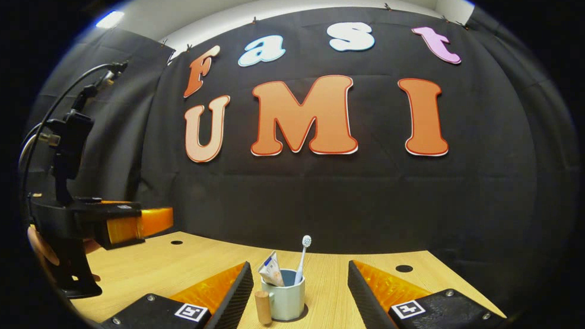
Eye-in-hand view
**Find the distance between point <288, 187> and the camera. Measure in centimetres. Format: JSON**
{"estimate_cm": 61.9}

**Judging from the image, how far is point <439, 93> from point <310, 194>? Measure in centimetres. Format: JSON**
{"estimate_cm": 59.3}

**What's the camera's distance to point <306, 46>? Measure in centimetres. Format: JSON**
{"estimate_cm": 62.1}

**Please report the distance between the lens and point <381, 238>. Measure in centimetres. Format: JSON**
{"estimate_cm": 51.2}

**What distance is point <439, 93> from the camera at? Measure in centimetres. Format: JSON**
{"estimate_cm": 43.6}

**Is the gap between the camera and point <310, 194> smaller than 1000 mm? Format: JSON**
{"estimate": true}

